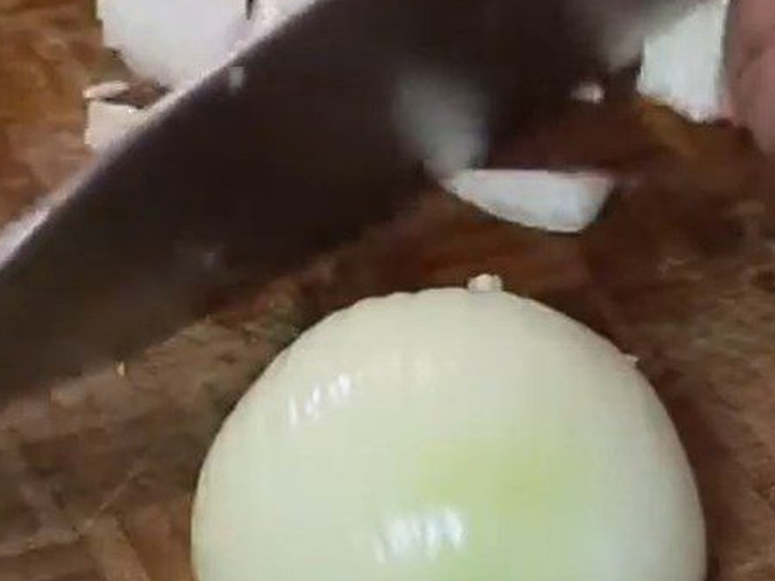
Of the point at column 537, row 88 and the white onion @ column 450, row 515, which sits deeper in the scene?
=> It would be the point at column 537, row 88.
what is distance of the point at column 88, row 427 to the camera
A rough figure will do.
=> The depth is 55 centimetres.
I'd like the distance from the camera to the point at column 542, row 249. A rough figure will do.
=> Roughly 58 centimetres from the viewpoint.
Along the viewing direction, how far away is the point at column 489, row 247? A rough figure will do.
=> 58 centimetres.
